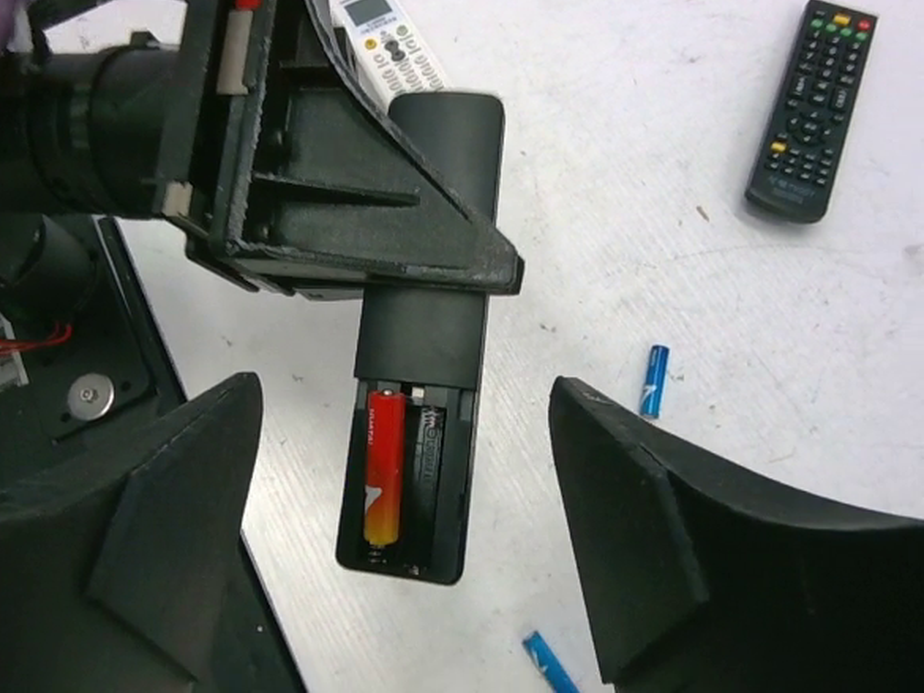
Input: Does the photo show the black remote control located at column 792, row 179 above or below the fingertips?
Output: Above
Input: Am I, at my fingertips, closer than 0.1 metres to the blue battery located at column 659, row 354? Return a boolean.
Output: False
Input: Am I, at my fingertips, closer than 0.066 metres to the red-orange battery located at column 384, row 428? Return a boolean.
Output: True
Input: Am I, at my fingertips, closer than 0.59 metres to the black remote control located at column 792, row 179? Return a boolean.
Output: True
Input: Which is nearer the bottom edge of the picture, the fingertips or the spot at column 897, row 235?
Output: The fingertips
